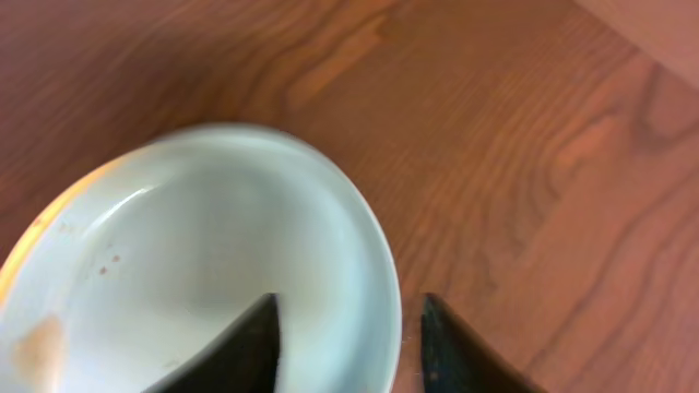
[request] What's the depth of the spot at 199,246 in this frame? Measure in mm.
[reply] 207
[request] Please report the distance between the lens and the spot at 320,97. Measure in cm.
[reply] 25.6
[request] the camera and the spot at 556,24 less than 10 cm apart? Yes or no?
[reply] No
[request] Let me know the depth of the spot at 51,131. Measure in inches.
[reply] 8.8
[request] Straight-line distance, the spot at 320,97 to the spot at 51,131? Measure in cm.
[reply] 17.4
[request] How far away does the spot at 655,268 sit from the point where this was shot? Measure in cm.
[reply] 24.2
